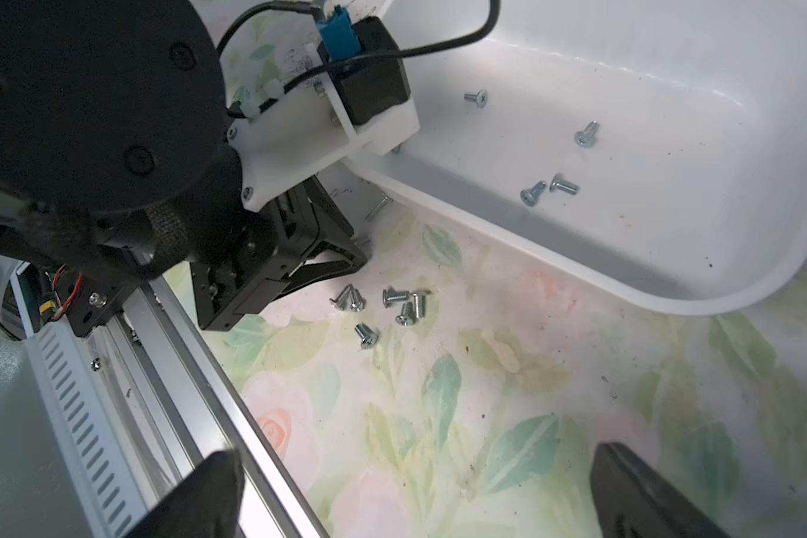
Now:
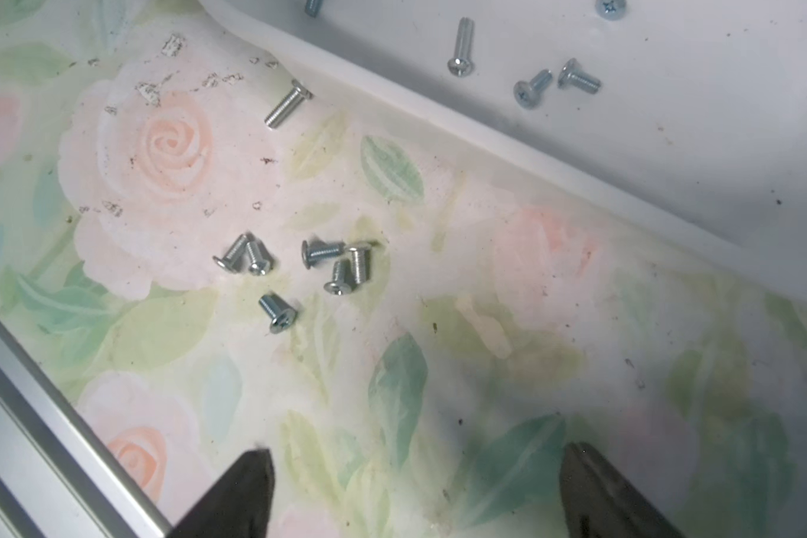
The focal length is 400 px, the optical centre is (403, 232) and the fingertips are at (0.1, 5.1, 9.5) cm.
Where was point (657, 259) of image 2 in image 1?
[624, 305]
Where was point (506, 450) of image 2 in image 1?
[515, 438]
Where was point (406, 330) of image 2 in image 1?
[447, 351]
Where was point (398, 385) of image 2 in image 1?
[441, 388]
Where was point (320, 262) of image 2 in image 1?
[393, 304]
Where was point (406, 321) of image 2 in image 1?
[448, 344]
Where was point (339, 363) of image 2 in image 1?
[403, 372]
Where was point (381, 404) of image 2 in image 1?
[430, 401]
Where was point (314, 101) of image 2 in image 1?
[394, 203]
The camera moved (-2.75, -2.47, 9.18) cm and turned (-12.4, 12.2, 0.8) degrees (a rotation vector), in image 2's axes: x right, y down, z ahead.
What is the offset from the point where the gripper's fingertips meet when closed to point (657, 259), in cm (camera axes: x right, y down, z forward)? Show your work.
In image 1: (624, 305)
Lens distortion: small
Corrected for the turn = (624, 305) rotated by (12.4, -12.2, -0.8) degrees = (521, 213)
Parallax in x = 521 - 657 = -136 px
Pixels from centre = 521 - 403 = 118 px
Depth = (focal length * move right - pixels from centre * move ahead) / parallax = (400 * (-2.75) - 118 * 9.18) / (-136) = (-1100 - 1083.24) / (-136) = -2183.24 / (-136) = 16.1 cm
Right of the camera = (x - centre x) * depth / focal length = (657 - 403) * 16.1 / 400 = 10.2 cm
Down from the camera = (y - centre y) * depth / focal length = (259 - 232) * 16.1 / 400 = 1.1 cm
Offset = (right, down, depth) - fingertips = (10.2, 1.1, 16.1) - (0.1, 5.1, 9.5) = (10.1, -4.0, 6.6) cm
Would closing now pinch that exact spot? no
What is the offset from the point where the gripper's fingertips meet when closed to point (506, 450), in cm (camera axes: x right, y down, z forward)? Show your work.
In image 1: (515, 438)
Lens distortion: small
Corrected for the turn = (515, 438) rotated by (12.4, -12.2, -0.8) degrees = (424, 332)
Parallax in y = 332 - 450 = -118 px
Pixels from centre = 332 - 232 = 100 px
Depth = (focal length * move down - pixels from centre * move ahead) / parallax = (400 * (-2.47) - 100 * 9.18) / (-118) = (-988 - 918) / (-118) = -1906 / (-118) = 16.2 cm
Right of the camera ≈ 4.2 cm
Down from the camera ≈ 8.2 cm
Offset = (right, down, depth) - fingertips = (4.2, 8.2, 16.2) - (0.1, 5.1, 9.5) = (4.1, 3.1, 6.7) cm
Would closing now pinch that exact spot? no
